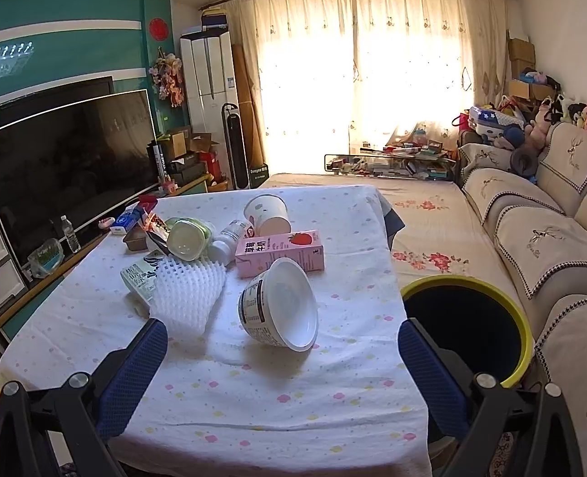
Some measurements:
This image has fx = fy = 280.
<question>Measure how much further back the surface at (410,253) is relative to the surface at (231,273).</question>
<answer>Approx. 37.1 inches.</answer>
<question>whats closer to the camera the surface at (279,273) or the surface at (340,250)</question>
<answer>The surface at (279,273).</answer>
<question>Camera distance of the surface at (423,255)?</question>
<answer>Approx. 51.7 inches.</answer>
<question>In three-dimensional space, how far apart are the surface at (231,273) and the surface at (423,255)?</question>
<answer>Approx. 46.5 inches.</answer>
